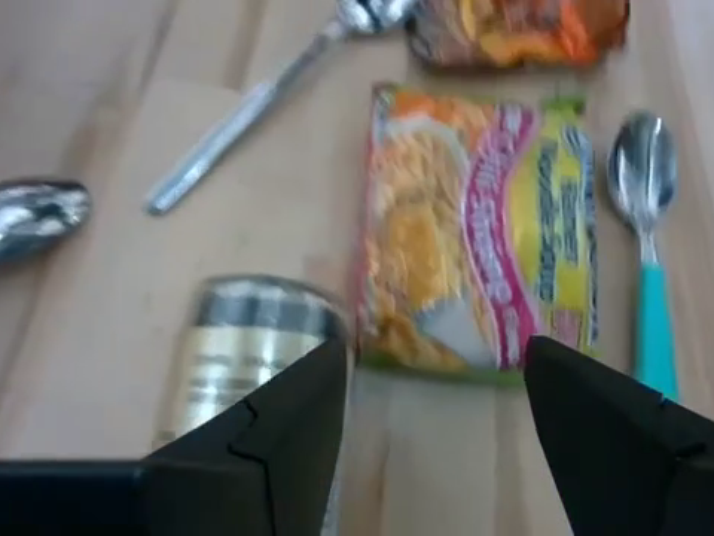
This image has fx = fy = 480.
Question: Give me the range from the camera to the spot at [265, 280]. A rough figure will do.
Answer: Approximately 15 centimeters.

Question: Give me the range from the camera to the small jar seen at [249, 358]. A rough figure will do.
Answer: Approximately 14 centimeters.

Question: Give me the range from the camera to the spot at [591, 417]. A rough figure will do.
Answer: Approximately 7 centimeters.

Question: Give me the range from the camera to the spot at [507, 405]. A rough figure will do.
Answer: Approximately 19 centimeters.

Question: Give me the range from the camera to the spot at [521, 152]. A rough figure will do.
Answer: Approximately 19 centimeters.

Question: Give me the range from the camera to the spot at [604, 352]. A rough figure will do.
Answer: Approximately 21 centimeters.

